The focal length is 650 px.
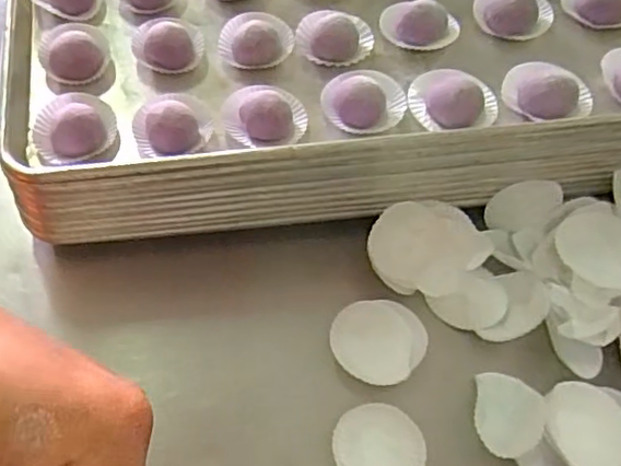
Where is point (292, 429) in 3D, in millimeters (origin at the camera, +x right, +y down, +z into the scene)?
(-15, 138, 476)

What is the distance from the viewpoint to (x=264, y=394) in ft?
1.591

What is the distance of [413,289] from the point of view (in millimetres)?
526

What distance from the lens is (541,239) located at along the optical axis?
0.556 meters

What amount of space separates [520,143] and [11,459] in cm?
42.4

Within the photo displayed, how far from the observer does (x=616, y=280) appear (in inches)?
20.62

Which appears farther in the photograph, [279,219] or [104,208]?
[279,219]

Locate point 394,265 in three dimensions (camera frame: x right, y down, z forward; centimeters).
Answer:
(6.2, 2.4, 52.6)

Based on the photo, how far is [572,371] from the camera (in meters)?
0.516

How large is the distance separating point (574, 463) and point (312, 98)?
1.018ft

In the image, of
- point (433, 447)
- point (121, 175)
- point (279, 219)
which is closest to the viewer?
point (121, 175)

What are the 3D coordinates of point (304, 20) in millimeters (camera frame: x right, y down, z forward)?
(-6, -173, 525)

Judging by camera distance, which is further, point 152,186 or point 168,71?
point 168,71

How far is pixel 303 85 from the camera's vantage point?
0.513 m

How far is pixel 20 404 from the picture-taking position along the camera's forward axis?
0.152m

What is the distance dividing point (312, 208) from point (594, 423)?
24.3 centimetres

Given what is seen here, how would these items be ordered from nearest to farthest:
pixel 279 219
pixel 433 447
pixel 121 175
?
pixel 121 175, pixel 433 447, pixel 279 219

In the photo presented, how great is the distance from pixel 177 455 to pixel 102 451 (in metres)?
0.326

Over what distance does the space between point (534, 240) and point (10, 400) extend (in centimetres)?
47.7

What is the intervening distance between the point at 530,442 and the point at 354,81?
10.89 inches

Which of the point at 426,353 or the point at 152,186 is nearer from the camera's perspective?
the point at 152,186

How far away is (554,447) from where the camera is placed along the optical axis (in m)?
0.476

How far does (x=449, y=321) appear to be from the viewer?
52.5 cm
